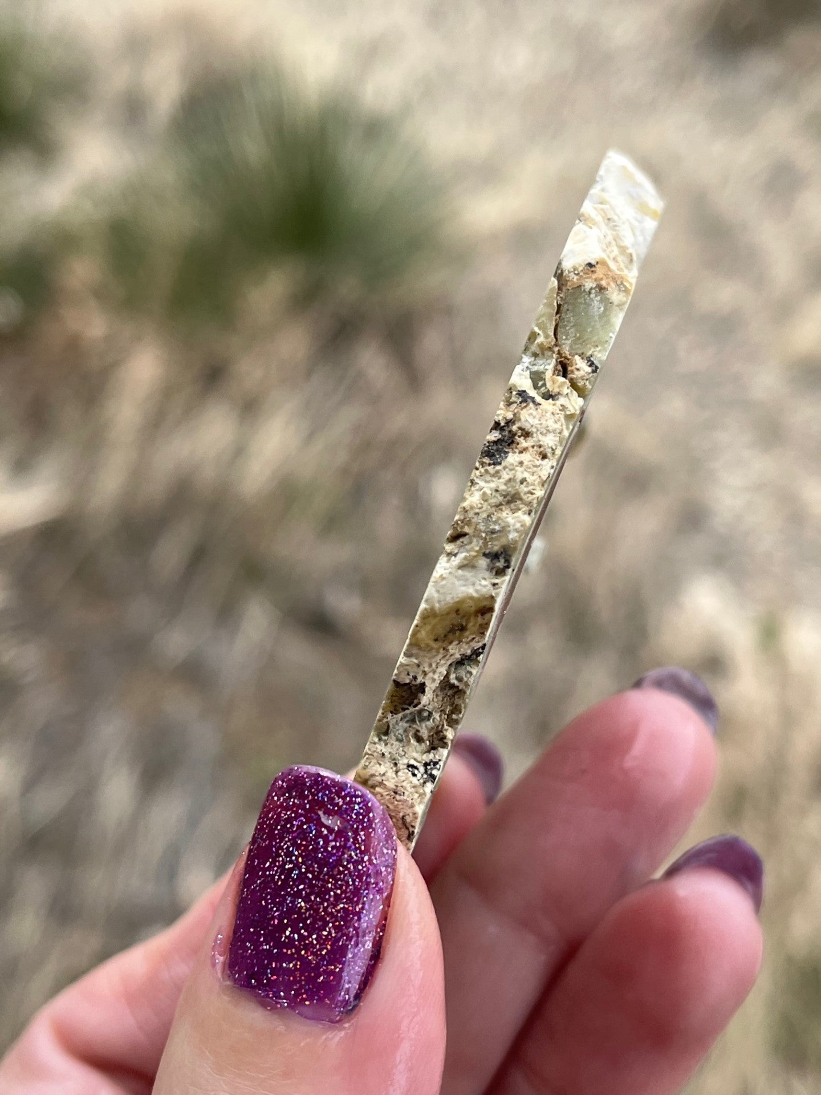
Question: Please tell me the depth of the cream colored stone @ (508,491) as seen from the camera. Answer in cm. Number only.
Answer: 8.9

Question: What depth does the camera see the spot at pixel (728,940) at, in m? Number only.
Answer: 0.126

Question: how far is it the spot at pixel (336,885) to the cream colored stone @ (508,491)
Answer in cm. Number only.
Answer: 3.1

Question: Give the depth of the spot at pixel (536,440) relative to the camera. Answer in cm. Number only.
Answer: 9.0

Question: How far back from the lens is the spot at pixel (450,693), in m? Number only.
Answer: 0.092

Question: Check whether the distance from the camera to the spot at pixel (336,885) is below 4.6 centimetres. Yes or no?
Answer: no

